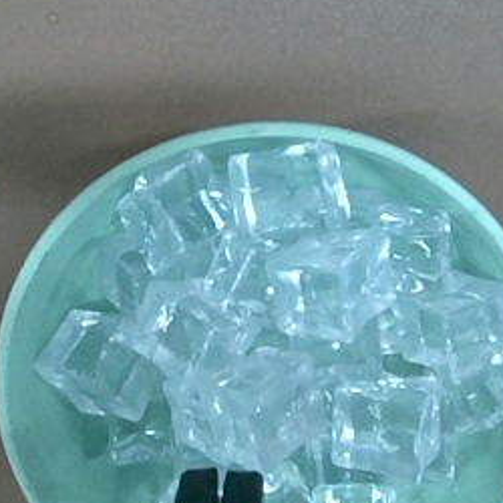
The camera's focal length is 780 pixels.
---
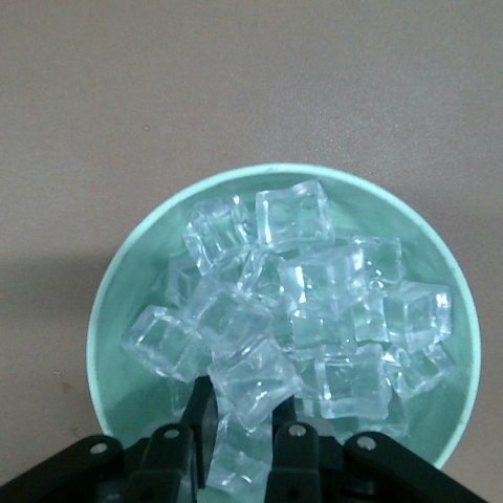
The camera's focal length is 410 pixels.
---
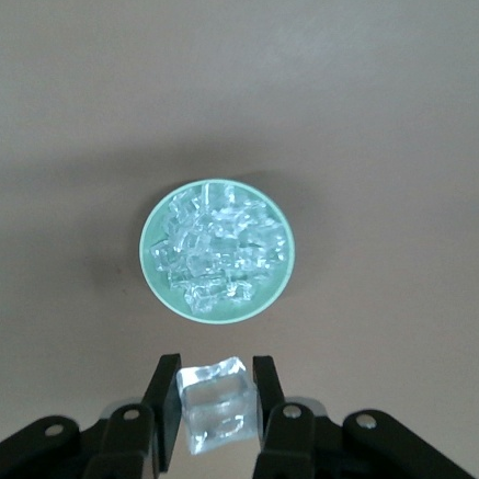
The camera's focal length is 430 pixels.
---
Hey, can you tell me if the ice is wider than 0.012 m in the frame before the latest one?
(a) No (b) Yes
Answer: (b) Yes
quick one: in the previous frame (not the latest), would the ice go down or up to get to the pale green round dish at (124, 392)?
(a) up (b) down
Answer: (b) down
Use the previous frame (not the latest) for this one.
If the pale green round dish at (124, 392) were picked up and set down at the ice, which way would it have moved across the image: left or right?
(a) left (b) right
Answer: (b) right
